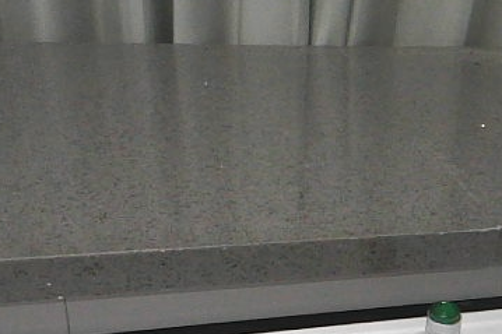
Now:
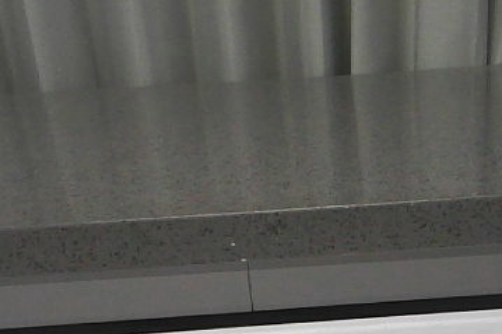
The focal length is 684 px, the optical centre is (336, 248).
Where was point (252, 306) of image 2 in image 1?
[69, 333]
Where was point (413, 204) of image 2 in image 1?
[224, 248]
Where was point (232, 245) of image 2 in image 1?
[48, 285]
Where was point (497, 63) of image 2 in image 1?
[317, 44]
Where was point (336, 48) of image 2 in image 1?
[157, 14]
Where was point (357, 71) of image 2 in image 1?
[179, 41]
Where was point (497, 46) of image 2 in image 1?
[318, 27]
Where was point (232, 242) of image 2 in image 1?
[48, 282]
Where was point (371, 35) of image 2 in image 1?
[194, 5]
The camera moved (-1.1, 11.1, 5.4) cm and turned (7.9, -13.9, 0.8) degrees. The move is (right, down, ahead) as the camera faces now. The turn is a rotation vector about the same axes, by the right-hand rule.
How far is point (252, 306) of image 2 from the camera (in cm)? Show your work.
Match in image 1: (69, 333)
Lens distortion: small
With the camera's turn undone = (69, 333) rotated by (-7.9, 13.9, -0.8) degrees = (244, 426)
Parallax in y = 426 - 306 = 120 px
Pixels from centre = 426 - 248 = 178 px
Depth = (focal length * move down - pixels from centre * move ahead) / parallax = (684 * 11.1 - 178 * 5.4) / 120 = (7592.4 - 961.2) / 120 = 6631.2 / 120 = 55.3 cm
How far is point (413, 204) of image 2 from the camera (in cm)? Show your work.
Match in image 1: (224, 248)
Lens distortion: small
With the camera's turn undone = (224, 248) rotated by (-7.9, 13.9, -0.8) degrees = (392, 343)
Parallax in y = 343 - 204 = 139 px
Pixels from centre = 343 - 248 = 95 px
Depth = (focal length * move down - pixels from centre * move ahead) / parallax = (684 * 11.1 - 95 * 5.4) / 139 = (7592.4 - 513) / 139 = 7079.4 / 139 = 50.9 cm
